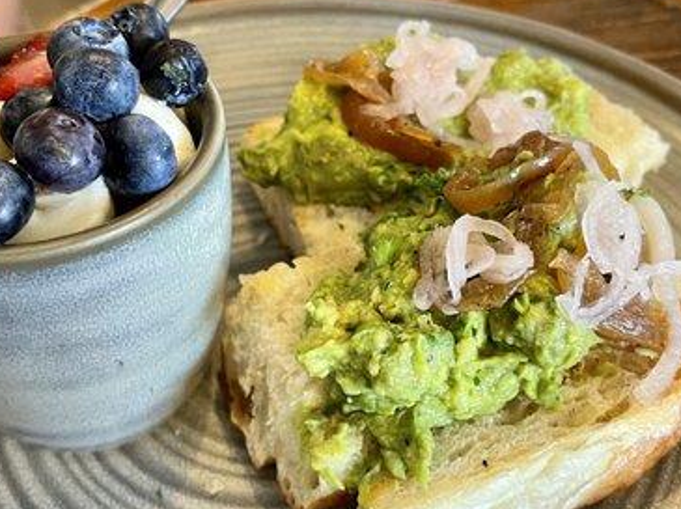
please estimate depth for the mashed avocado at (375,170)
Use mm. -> About 352 millimetres from the camera.
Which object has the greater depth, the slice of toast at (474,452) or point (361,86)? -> Point (361,86) is the more distant one.
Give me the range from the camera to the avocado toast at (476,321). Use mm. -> Looks like 302 millimetres.
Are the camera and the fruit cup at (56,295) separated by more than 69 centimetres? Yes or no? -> no
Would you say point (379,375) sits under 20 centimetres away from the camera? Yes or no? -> no
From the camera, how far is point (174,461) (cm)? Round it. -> Point (174,461) sits about 33 centimetres away.
